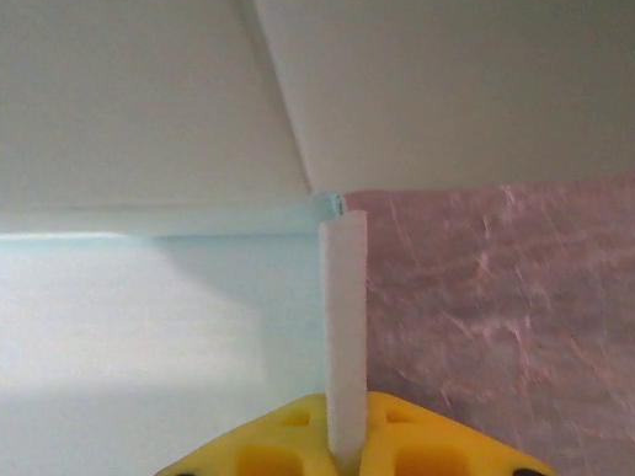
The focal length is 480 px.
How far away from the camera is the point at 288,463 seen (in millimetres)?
73

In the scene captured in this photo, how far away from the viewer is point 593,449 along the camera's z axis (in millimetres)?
172

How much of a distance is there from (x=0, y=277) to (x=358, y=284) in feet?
0.349

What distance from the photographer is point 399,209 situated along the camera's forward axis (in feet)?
0.752

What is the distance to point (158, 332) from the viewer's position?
12.1 cm

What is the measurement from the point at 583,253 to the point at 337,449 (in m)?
0.174

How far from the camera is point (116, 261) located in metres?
0.124

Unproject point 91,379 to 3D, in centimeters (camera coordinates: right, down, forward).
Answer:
(-5.6, 3.5, 12.3)

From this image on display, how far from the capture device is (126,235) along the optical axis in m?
0.123

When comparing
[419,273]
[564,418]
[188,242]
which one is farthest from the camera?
[419,273]

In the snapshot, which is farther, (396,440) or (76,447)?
(76,447)

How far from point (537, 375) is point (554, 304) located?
0.031 m

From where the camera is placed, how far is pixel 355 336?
0.228 feet

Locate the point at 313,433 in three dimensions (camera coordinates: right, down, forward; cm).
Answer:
(-0.1, 3.1, 7.6)

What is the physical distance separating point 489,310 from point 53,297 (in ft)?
0.524

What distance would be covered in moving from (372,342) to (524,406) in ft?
0.216

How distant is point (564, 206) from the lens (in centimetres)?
21.1

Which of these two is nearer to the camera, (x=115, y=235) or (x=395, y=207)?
(x=115, y=235)

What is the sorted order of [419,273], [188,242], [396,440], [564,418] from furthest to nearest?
[419,273] > [564,418] > [188,242] > [396,440]

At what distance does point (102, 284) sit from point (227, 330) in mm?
34

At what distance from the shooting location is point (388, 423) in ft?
0.253

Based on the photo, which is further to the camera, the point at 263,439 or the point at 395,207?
the point at 395,207

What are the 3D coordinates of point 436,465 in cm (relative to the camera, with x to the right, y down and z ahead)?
(1.8, 3.5, 7.2)
